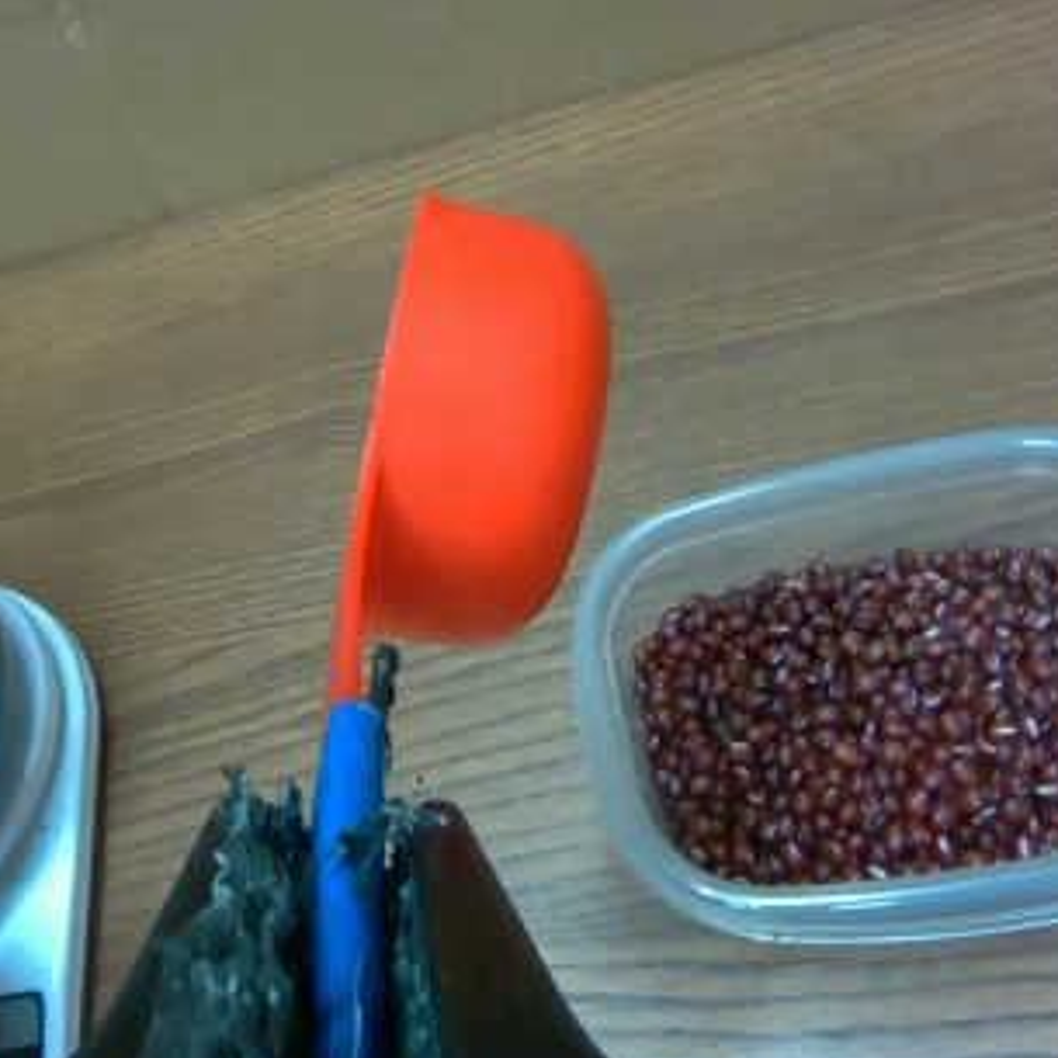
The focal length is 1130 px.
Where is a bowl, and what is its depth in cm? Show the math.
Pixel: (1004, 487)
Endpoints: (896, 447), (987, 931)
Apparent size = √((987 − 896)² + (931 − 447)²) = 492 px
Actual size ≈ 12.3 cm
Distance = focal length × actual size / apparent size = 1130 × 12.3 / 492 = 28.2 cm
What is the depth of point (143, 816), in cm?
39.7
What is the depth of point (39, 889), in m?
0.369
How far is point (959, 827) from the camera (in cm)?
27.1
